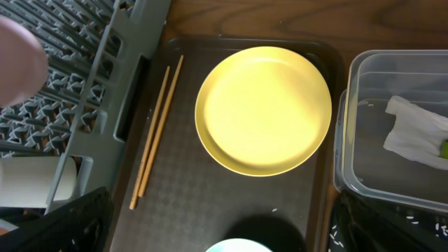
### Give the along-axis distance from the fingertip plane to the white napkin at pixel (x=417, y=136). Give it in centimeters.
15.2 cm

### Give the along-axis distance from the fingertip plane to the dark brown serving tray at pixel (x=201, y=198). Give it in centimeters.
17.9 cm

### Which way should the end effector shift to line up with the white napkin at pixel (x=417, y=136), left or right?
right

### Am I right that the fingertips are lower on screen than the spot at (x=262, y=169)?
yes

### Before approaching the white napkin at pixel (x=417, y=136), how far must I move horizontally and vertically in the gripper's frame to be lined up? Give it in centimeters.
21.6 cm right, 4.4 cm down

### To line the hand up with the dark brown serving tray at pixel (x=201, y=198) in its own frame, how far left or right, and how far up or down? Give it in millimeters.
31 mm left, 158 mm down

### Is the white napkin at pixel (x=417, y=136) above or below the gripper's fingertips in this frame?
above

